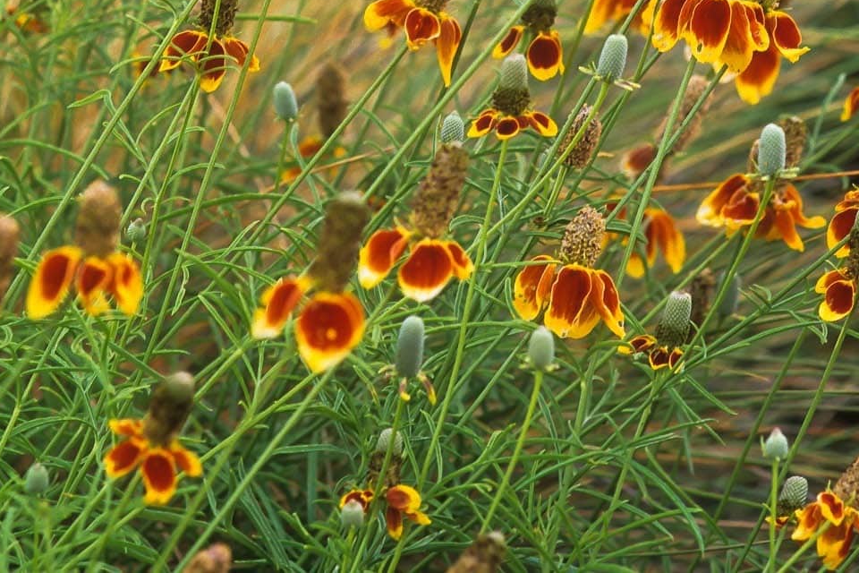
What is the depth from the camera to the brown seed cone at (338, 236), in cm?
298.5
